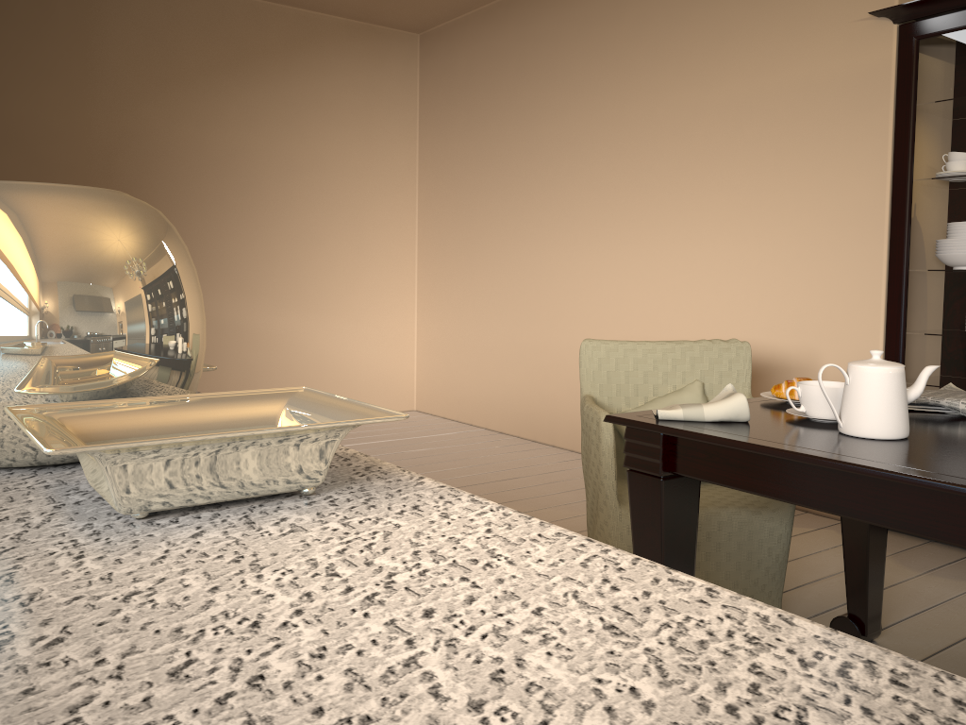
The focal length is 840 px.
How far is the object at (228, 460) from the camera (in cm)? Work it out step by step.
Edge pixels: (30, 440), (404, 417)
Physical size ≈ 22.7 cm
Size in pixels = sqrt((404 - 30)^2 + (440 - 417)^2) = 375 px
Depth = focal length * physical size / size in pixels = 840 * 22.7 / 375 = 50.8 cm
